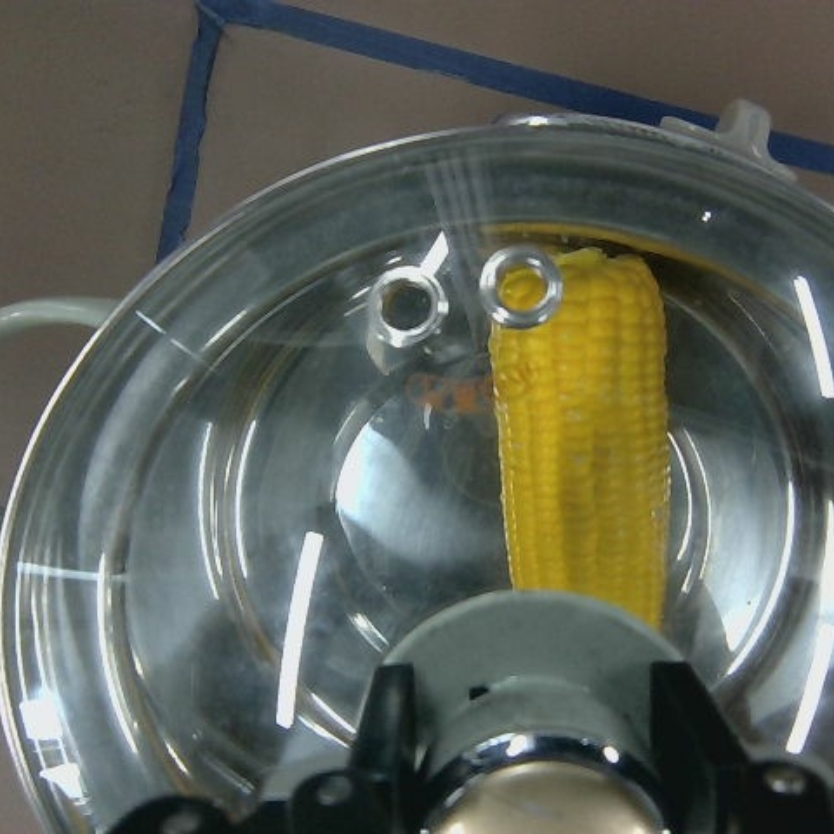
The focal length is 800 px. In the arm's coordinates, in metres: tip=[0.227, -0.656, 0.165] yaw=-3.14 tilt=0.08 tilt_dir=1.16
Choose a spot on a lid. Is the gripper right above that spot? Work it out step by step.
Lid: at (263, 476)
Spot straight below the gripper: (534, 713)
Error right in the picture ≈ -0.076 m
Error up in the picture ≈ 0.028 m
Picture right, in the arm's axes = (cos(yaw), sin(yaw)) = (cos(-3.14), sin(-3.14)) = (-1.000, -0.002)
Picture up, in the arm's axes = (-sin(yaw), cos(yaw)) = (0.002, -1.000)
Move = error right · picture right + error up · picture up = -0.076 · (-1.000, -0.002) + 0.028 · (0.002, -1.000) = (0.076, -0.028) m
New position = tip + move = (0.227, -0.656) + (0.076, -0.028) = (0.303, -0.684) m
Distance to move = √(0.076² + (-0.028)²) = 0.081 m
Lined up (within 0.02 m)? 0.081 ≥ 0.02, so no
